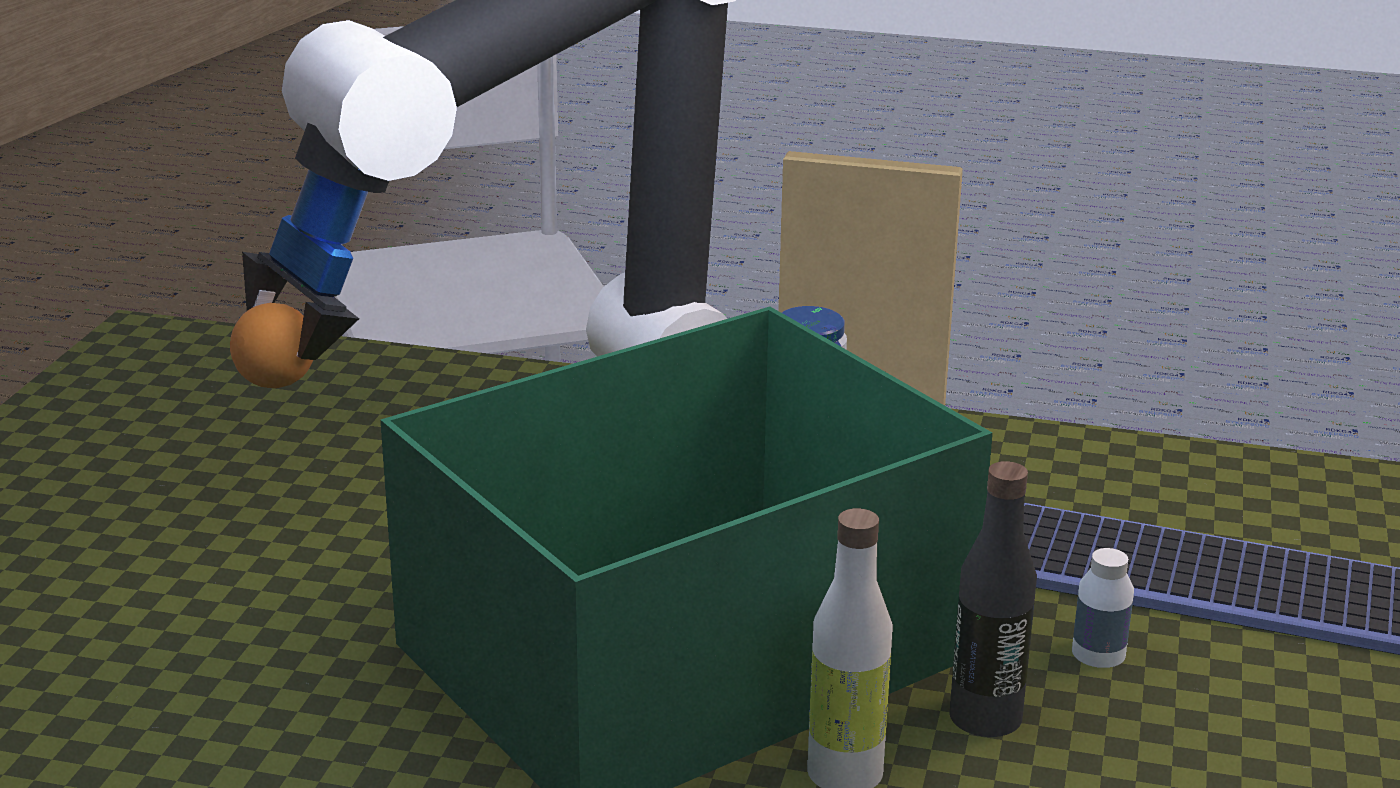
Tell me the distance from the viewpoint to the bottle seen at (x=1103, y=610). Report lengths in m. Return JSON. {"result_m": 1.68}
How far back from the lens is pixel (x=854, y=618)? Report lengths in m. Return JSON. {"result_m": 1.49}
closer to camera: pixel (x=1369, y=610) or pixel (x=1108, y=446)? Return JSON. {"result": "pixel (x=1369, y=610)"}
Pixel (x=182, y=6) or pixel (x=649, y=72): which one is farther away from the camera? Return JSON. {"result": "pixel (x=182, y=6)"}
